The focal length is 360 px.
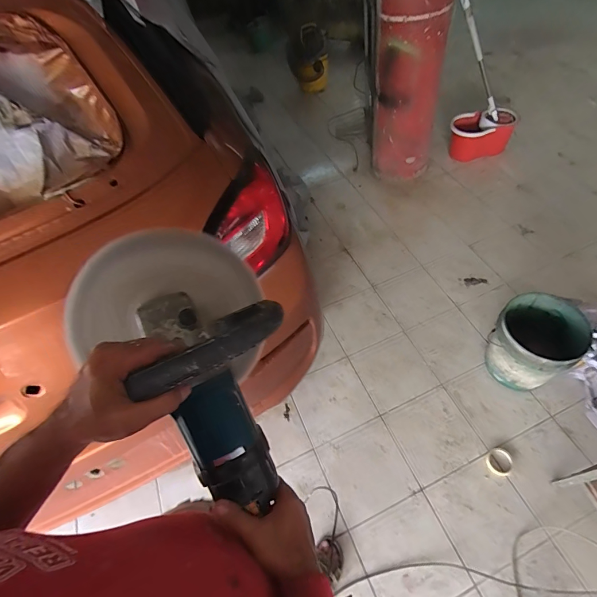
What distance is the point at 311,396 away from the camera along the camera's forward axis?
156.5 cm

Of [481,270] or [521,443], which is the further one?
[481,270]

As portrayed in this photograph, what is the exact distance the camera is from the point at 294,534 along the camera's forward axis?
411 mm

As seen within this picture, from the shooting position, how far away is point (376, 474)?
1346 mm

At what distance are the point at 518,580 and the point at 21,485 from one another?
4.713ft

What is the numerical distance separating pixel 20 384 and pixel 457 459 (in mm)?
1380

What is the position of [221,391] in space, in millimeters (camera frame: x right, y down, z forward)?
(-88, 108, 423)

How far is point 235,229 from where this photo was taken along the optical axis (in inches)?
32.37

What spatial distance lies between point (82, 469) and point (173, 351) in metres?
0.77

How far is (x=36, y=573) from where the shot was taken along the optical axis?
238 mm

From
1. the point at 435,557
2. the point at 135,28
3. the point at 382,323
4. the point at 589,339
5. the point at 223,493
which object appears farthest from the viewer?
the point at 382,323

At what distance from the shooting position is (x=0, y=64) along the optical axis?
2.204 feet

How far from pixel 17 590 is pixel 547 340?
1.74m

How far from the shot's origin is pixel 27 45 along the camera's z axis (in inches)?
26.71

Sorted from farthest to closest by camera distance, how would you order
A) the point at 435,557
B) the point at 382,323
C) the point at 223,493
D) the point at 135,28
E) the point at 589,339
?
the point at 382,323 > the point at 589,339 > the point at 435,557 > the point at 135,28 > the point at 223,493

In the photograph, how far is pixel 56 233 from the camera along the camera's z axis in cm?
67.0

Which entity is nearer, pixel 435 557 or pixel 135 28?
pixel 135 28

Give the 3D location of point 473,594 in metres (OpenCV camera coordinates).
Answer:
(0.561, 0.946, 1.098)

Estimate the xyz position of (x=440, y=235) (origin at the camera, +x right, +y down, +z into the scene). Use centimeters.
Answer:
(85.2, -37.3, 207.8)

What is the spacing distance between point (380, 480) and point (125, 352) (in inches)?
50.21

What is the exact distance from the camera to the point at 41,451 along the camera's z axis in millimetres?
345

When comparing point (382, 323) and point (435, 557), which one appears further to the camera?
point (382, 323)

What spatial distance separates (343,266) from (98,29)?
4.946 feet
